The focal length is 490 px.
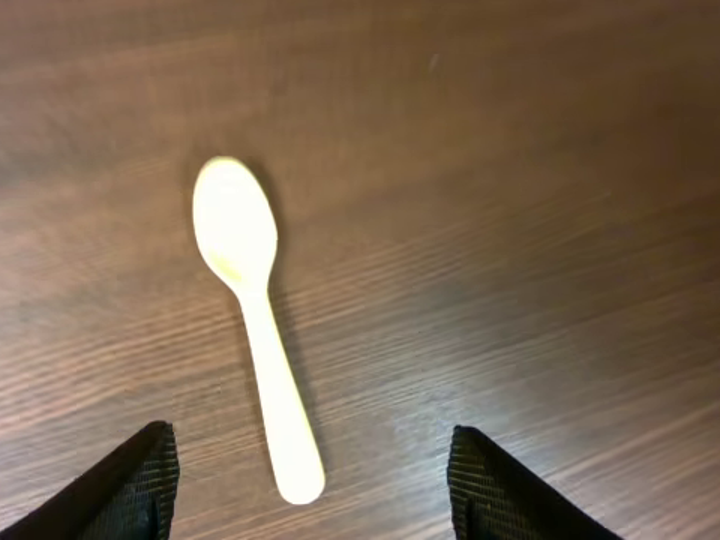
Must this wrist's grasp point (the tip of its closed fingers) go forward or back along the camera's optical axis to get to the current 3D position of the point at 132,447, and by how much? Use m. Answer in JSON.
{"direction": "back", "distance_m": 0.019}

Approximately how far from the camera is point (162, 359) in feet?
0.678

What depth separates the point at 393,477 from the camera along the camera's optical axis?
0.247 metres

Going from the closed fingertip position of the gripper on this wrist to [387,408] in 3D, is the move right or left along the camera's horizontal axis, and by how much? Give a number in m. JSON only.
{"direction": "right", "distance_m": 0.023}

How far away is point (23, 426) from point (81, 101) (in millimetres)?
139

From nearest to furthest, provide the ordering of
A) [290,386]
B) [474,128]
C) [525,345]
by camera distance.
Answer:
1. [290,386]
2. [474,128]
3. [525,345]

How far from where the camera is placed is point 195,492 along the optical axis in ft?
0.711

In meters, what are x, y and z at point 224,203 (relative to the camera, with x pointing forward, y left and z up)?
(0.197, 0.056, 0.028)

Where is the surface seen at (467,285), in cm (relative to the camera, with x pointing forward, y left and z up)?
(24.8, -5.2, -0.8)

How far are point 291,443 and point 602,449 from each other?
180 millimetres

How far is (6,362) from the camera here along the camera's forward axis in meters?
0.187

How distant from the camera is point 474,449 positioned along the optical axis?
8.4 centimetres

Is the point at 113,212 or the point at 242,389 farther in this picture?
the point at 242,389

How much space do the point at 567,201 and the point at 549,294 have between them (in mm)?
49

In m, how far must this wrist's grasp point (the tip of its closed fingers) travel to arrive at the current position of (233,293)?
0.130

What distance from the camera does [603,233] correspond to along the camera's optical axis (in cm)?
27.0

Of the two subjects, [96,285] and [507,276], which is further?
[507,276]

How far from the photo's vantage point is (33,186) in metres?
0.184

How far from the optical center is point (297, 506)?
9.16 inches

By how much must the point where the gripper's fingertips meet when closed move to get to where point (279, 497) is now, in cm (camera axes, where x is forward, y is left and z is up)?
(13.5, 2.9, -7.4)

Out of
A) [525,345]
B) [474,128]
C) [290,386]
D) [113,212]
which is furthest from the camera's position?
[525,345]

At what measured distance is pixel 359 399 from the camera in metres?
0.237

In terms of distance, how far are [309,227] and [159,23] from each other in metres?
0.106

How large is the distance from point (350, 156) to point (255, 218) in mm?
54

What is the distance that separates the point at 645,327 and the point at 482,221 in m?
0.119

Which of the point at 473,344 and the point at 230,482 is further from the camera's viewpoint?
the point at 473,344

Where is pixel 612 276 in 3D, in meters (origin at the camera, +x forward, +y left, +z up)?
(0.275, -0.135, -0.004)
